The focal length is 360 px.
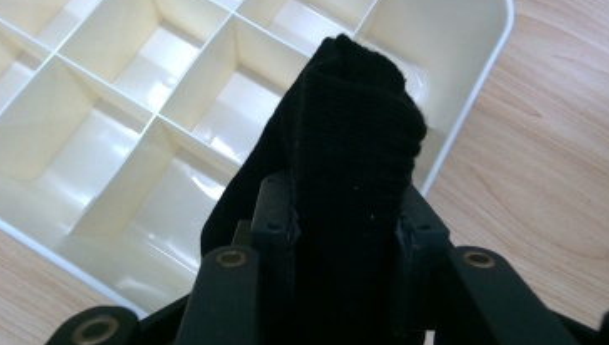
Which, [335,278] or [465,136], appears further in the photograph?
[465,136]

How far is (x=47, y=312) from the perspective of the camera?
0.611ft

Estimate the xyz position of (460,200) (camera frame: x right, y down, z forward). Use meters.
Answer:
(0.094, 0.017, 0.219)

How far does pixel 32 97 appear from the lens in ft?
0.555

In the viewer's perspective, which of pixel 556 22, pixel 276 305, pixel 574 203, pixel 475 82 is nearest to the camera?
pixel 276 305

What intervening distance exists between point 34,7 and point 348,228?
0.237 m

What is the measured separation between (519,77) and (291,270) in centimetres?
23.2

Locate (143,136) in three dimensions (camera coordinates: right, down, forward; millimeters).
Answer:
(-73, -16, 164)

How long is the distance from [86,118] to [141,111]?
0.184 feet

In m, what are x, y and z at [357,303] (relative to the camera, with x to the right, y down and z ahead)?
(0.012, 0.030, 0.082)

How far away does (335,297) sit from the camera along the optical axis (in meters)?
0.082

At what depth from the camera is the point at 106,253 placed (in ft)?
0.527

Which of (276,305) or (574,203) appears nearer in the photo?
(276,305)

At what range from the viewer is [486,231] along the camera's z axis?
215 millimetres

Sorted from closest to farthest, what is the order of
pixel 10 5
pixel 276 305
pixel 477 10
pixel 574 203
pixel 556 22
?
pixel 276 305
pixel 477 10
pixel 10 5
pixel 574 203
pixel 556 22

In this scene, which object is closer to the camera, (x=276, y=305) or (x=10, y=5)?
(x=276, y=305)

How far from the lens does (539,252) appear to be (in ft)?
0.706

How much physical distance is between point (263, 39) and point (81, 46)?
0.297ft

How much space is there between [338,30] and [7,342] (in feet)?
0.835

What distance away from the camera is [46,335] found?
18.4 centimetres

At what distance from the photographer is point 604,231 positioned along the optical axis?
22.1cm

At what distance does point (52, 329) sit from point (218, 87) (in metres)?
0.156

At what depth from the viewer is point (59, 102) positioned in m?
0.185
